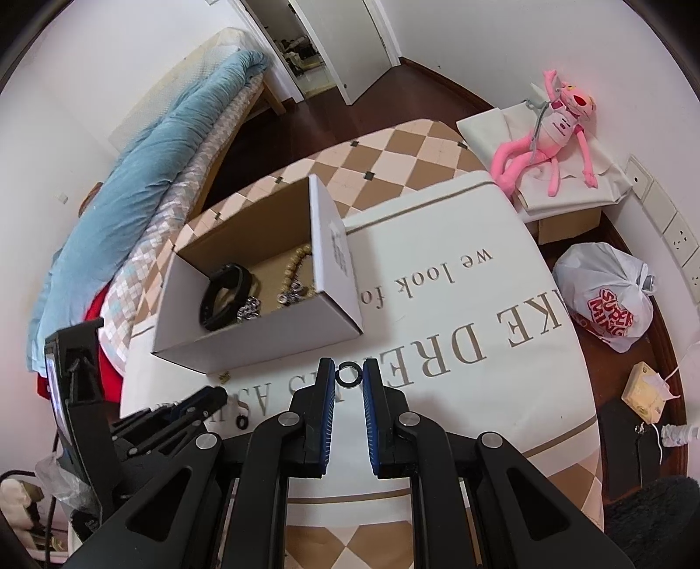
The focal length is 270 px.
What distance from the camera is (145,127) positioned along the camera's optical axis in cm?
143.4

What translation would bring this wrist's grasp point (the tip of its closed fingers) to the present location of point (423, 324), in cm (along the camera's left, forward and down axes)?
(-5.4, 6.2, -1.7)

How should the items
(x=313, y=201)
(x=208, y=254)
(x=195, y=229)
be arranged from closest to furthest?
(x=313, y=201) → (x=208, y=254) → (x=195, y=229)

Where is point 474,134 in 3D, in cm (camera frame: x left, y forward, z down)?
(-36.1, 60.0, -46.3)

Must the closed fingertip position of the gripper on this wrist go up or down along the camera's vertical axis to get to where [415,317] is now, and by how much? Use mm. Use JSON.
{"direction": "up", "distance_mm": 22}

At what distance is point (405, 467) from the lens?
6.2 cm

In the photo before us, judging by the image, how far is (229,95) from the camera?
891 mm

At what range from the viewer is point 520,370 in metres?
0.149

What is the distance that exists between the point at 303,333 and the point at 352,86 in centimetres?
177.1

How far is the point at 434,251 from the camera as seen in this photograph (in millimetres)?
214

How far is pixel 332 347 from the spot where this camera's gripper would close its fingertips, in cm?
8.3

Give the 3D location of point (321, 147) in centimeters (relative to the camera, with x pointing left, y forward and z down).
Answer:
(13.3, 123.2, -77.3)

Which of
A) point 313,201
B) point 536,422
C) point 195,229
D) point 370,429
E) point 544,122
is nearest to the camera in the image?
point 370,429

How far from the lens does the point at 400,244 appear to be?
230 mm

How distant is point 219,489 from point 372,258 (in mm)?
209

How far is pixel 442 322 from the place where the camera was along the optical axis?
18.6cm

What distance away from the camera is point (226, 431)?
21.1 cm

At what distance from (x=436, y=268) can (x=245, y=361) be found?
18.1 centimetres

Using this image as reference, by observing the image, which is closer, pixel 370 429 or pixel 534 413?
pixel 370 429

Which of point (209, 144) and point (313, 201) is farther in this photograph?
point (209, 144)

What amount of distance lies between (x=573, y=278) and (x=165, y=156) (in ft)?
3.408

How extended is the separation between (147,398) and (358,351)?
30.7 centimetres

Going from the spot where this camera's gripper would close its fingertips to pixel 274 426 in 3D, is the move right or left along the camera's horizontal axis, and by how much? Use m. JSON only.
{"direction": "left", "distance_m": 0.022}

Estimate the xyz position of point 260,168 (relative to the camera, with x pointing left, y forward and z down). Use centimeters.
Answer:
(51.0, 138.7, -75.6)

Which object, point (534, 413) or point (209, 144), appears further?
point (209, 144)

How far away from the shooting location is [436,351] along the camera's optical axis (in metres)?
0.178

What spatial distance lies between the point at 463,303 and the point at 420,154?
0.193m
